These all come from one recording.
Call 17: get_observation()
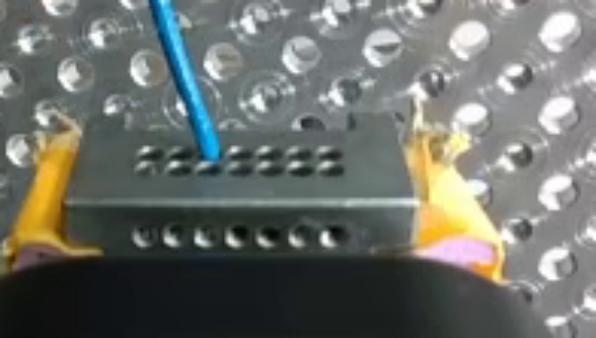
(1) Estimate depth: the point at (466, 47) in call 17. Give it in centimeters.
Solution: 22.4 centimeters from the camera.
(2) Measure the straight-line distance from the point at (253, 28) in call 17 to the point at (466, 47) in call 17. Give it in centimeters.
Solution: Estimated: 5.1 centimeters.
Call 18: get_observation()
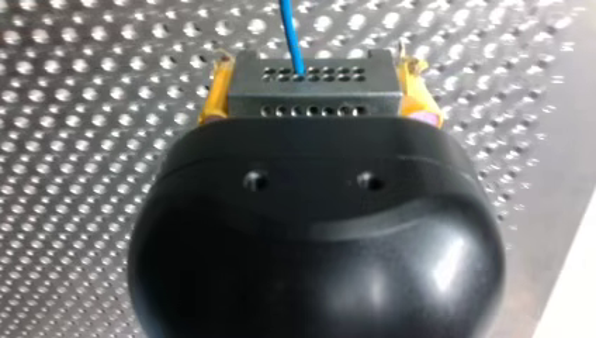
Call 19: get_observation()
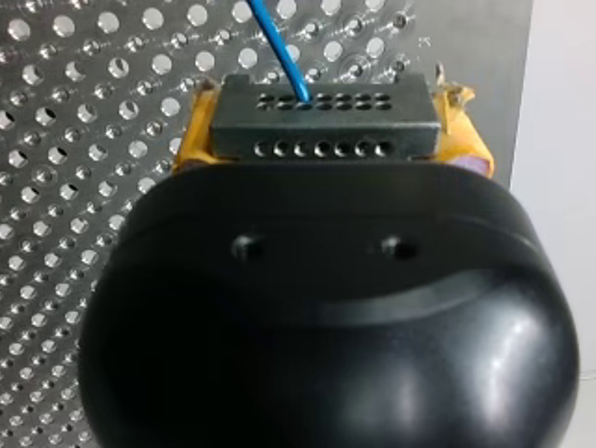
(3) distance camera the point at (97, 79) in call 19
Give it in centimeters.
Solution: I'd say 26.2 centimeters.
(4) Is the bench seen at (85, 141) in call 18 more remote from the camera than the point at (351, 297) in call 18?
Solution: Yes
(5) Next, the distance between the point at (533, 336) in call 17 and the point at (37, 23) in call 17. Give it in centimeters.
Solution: Estimated: 17.8 centimeters.
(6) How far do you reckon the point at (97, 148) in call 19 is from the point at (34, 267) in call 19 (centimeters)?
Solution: About 7.5 centimeters, straight-line.
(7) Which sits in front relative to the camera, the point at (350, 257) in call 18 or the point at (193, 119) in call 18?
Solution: That would be the point at (350, 257) in call 18.
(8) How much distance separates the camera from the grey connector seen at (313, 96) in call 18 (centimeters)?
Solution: 11.6 centimeters.
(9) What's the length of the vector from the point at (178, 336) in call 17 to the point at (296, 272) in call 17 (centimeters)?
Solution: Just about 1.6 centimeters.
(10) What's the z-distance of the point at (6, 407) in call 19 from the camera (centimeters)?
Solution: The depth is 32.7 centimeters.
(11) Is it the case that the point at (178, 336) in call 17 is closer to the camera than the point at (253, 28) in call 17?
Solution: Yes
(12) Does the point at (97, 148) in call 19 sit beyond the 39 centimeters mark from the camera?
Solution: No
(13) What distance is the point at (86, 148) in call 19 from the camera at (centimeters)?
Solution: It's about 27.3 centimeters away.
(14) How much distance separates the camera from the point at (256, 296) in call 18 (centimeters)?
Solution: 6.8 centimeters, roughly.
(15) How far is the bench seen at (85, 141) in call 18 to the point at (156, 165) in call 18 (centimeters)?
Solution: approx 5.1 centimeters
